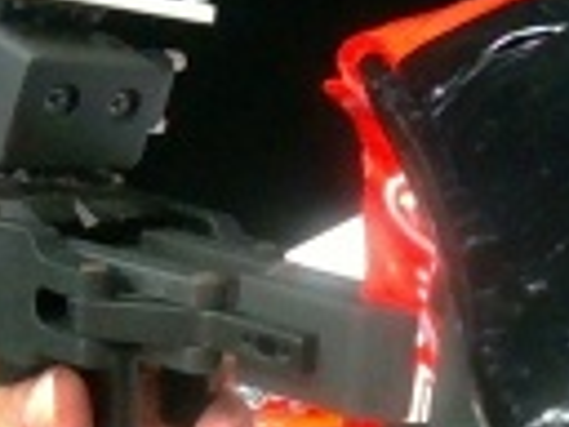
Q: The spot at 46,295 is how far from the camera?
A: ~21.3 centimetres
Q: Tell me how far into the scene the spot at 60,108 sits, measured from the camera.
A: ~24.9 centimetres
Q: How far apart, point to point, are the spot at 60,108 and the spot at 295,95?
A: ~121.9 centimetres
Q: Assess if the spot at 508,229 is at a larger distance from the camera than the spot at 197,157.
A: no
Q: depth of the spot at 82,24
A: ~26.1 centimetres
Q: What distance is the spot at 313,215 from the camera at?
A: ~152.8 centimetres
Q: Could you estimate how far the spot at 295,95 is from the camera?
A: ~145.8 centimetres
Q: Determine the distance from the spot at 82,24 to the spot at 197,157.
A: ~114.3 centimetres
